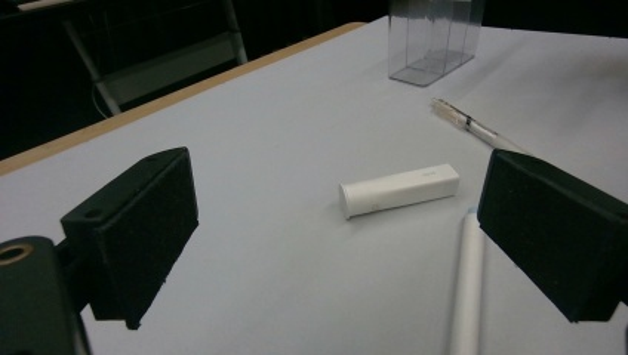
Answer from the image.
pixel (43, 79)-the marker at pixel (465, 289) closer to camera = The marker at pixel (465, 289)
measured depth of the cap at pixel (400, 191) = 23.9 cm
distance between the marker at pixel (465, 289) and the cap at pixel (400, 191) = 8.1 cm
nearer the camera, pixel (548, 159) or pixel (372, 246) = Pixel (372, 246)
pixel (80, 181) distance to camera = 33.8 cm
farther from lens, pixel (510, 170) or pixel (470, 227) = Pixel (470, 227)
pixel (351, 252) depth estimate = 22.4 cm
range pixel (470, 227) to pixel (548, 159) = 12.3 cm
